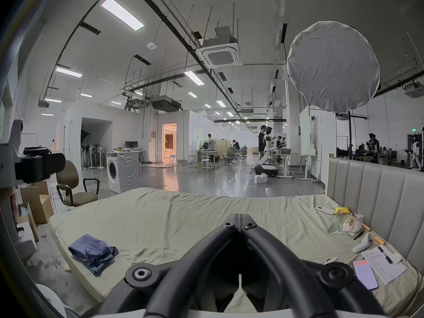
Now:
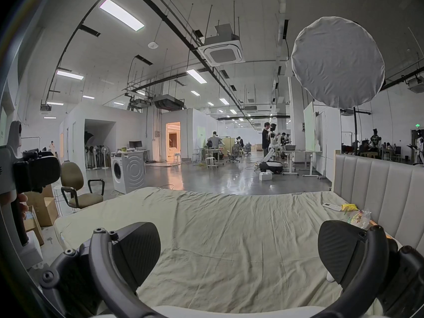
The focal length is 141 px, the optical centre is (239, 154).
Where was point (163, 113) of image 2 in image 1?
[160, 114]
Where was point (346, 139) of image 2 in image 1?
[342, 143]
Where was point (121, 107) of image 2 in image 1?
[118, 106]
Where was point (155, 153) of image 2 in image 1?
[150, 153]
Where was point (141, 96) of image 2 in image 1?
[138, 96]
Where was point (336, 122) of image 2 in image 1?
[332, 126]
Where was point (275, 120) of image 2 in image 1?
[271, 123]
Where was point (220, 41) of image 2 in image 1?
[218, 44]
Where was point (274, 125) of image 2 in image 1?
[269, 128]
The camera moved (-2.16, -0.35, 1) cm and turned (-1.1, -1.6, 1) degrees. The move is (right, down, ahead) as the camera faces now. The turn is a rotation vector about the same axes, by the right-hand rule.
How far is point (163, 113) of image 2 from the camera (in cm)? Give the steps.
Match in image 1: (160, 114)
Lens distortion: too large to triangulate
Depth by eye: about 752.4 cm
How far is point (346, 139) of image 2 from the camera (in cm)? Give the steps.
Match in image 1: (342, 143)
Lens distortion: too large to triangulate
Depth by eye: about 485.6 cm
